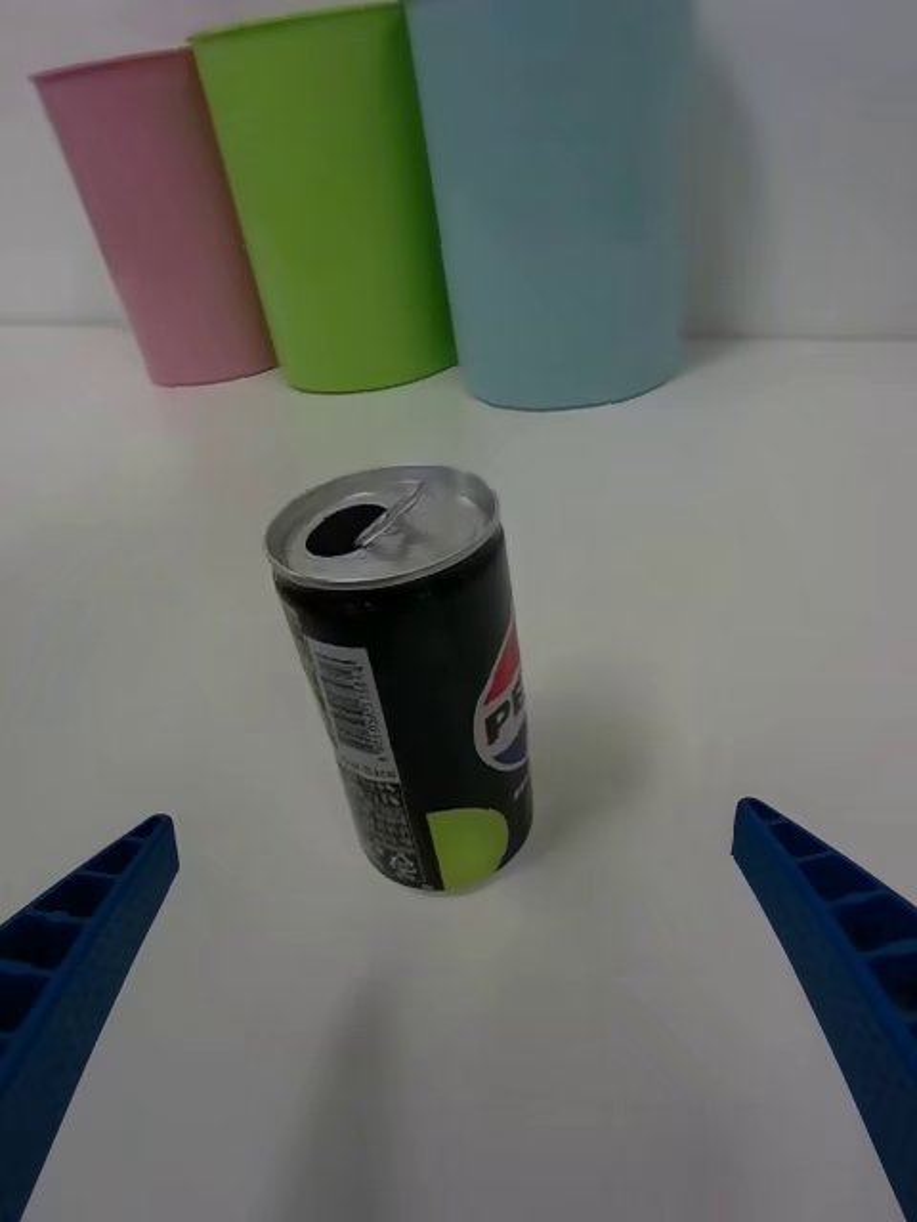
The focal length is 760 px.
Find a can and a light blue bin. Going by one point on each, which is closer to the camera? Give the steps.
Can: pixel (402, 613), depth ≈ 14.8 cm
Light blue bin: pixel (554, 163), depth ≈ 39.4 cm
Depths: 14.8 < 39.4
Closer: can
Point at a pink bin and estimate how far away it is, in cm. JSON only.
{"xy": [144, 159], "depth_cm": 52.6}
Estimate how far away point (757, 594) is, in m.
0.291
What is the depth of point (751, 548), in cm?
31.8
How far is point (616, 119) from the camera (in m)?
0.383
